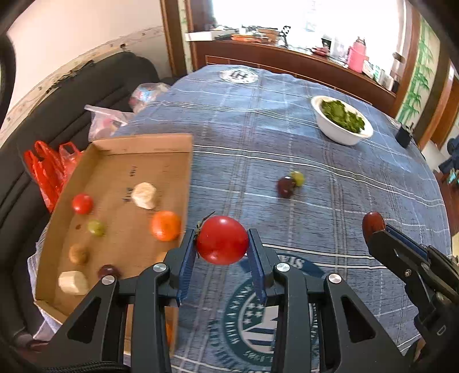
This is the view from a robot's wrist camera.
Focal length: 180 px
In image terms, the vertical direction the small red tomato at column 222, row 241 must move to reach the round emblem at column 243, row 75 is up.
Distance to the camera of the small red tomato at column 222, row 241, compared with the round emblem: closer.
